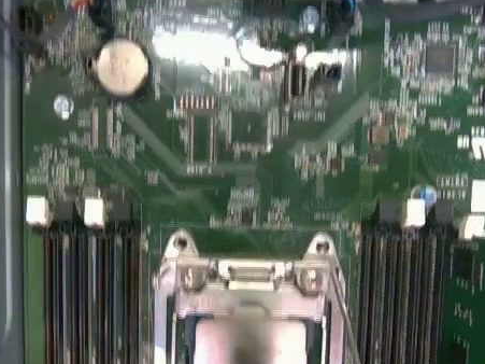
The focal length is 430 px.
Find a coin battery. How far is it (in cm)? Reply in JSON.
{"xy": [120, 67], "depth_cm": 16.1}
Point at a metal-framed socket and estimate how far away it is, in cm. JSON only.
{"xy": [179, 319], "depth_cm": 17.0}
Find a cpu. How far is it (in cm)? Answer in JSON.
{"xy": [252, 339], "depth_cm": 16.6}
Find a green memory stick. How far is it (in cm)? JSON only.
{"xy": [467, 339], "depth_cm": 15.3}
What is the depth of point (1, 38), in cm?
15.6
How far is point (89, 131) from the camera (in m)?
0.17
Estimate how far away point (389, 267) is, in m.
0.17
